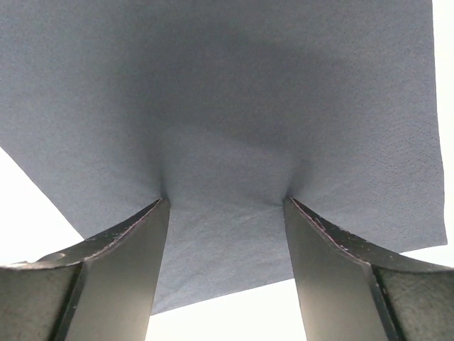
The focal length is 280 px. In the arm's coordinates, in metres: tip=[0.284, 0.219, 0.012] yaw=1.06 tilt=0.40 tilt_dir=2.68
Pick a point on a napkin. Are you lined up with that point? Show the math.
Napkin: pixel (234, 106)
Where the gripper would land: (225, 202)
Error right in the picture ~ 0.005 m
Error up in the picture ~ 0.054 m
Picture right, in the arm's axes = (cos(yaw), sin(yaw)) = (cos(1.06), sin(1.06)) = (0.489, 0.872)
Picture up, in the arm's axes = (-sin(yaw), cos(yaw)) = (-0.872, 0.489)
Move = error right * picture right + error up * picture up = 0.005 * (0.489, 0.872) + 0.054 * (-0.872, 0.489) = (-0.045, 0.031) m
Target = tip + move = (0.284, 0.219) + (-0.045, 0.031) = (0.239, 0.250) m
Length of the move = sqrt((-0.045)**2 + 0.031**2) = 0.055 m
Lined up (within 0.02 m)? 0.055 >= 0.02, so no
